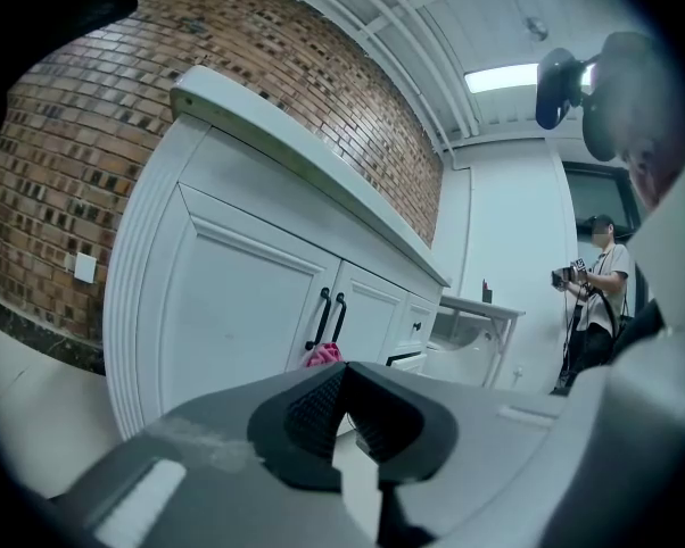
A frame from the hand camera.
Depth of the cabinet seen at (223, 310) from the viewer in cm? I'd say 20.9 cm.
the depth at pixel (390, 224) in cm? 34.9 cm.
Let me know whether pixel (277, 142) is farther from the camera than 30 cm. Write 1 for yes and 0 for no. 0
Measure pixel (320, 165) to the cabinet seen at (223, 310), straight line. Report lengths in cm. Close to 24.9 cm.
